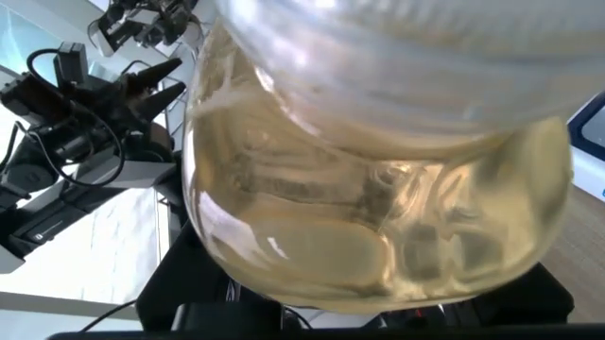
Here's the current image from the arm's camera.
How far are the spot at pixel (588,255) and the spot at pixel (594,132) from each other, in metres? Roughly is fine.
Somewhere around 0.12 metres.

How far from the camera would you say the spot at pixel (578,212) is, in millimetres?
Depth: 323 millimetres.

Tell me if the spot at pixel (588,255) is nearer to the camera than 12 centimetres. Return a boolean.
False

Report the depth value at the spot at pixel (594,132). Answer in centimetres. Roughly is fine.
The depth is 30 centimetres.

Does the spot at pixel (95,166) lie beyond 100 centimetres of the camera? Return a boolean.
False

